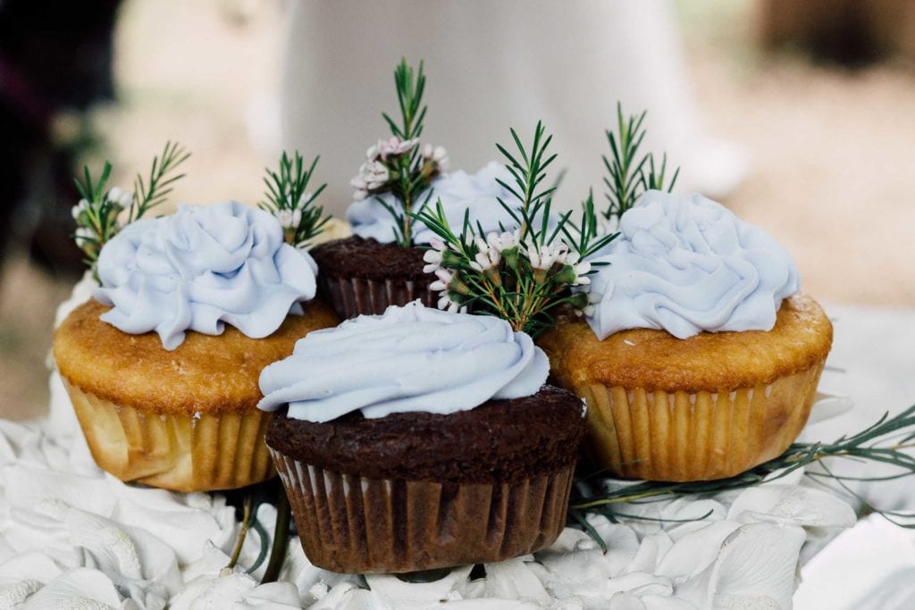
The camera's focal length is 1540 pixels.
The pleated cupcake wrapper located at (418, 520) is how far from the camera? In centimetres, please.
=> The range from the camera to the pleated cupcake wrapper located at (418, 520) is 34.9 centimeters.
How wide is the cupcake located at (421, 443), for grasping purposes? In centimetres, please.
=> The true width of the cupcake located at (421, 443) is 7.0 centimeters.
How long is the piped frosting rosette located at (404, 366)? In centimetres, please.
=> Measured along its longest side, the piped frosting rosette located at (404, 366) is about 6.5 centimeters.
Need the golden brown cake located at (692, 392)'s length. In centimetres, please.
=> At full length, the golden brown cake located at (692, 392) measures close to 6.7 centimeters.
